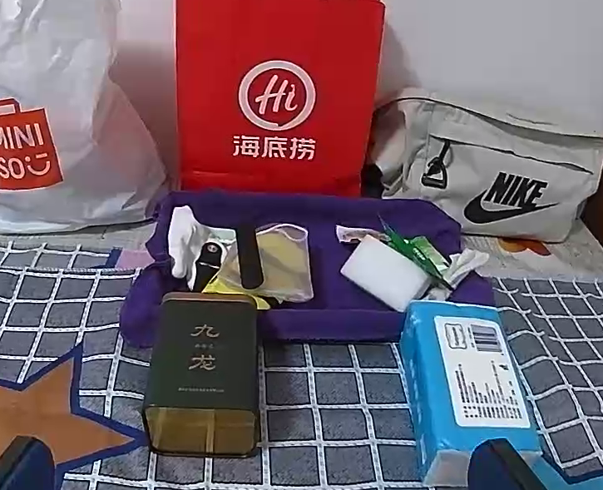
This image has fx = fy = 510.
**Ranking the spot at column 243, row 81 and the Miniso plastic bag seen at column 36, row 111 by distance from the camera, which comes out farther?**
The spot at column 243, row 81

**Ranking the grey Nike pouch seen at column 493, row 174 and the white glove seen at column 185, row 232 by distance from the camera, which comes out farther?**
The grey Nike pouch

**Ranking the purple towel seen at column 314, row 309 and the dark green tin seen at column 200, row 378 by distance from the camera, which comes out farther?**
The purple towel

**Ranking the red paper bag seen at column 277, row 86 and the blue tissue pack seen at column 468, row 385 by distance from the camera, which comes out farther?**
The red paper bag

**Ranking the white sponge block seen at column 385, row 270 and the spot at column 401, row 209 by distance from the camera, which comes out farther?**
The spot at column 401, row 209

